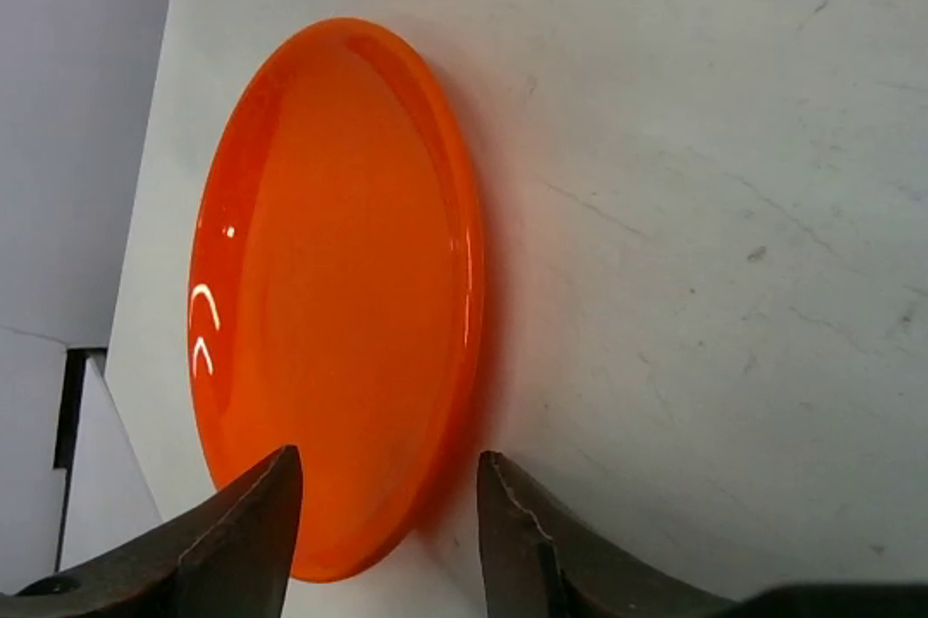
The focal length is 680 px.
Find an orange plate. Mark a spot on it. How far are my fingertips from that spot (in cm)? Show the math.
Where the fingertips would meet: at (388, 469), depth ≈ 14.9 cm
Orange plate: at (338, 279), depth ≈ 19.2 cm
Forward = object depth - fingertip depth = 19.2 - 14.9 = 4.3 cm
Right of the fingertips ≈ -1.6 cm
Down from the fingertips ≈ -4.9 cm
Straight-line distance = sqrt(forward^2 + right^2 + down^2) = sqrt(4.3^2 + (-1.6)^2 + (-4.9)^2) = 6.7 cm
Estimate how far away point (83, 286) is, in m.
0.42
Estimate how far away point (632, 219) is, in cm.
12.3
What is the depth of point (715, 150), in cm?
11.1
